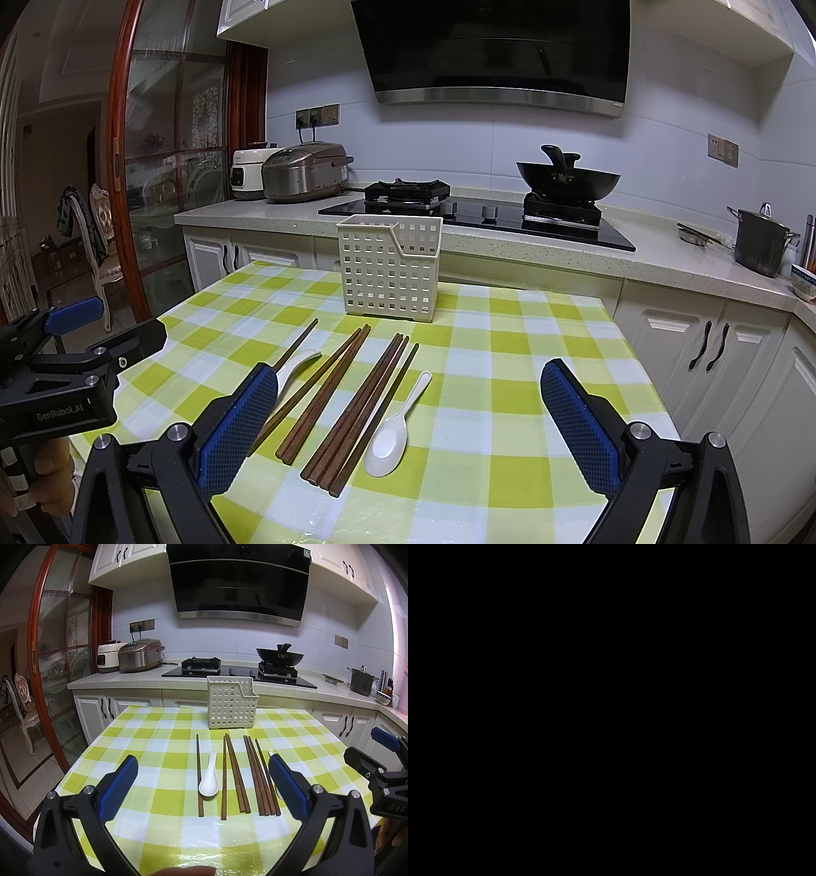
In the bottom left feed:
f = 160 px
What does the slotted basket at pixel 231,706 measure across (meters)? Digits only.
0.150

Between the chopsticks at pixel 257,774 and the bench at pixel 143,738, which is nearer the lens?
chopsticks

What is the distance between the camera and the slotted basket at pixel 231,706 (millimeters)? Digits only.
450

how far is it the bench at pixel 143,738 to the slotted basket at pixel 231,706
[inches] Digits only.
10.7

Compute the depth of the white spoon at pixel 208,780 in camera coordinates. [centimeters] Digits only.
27.5

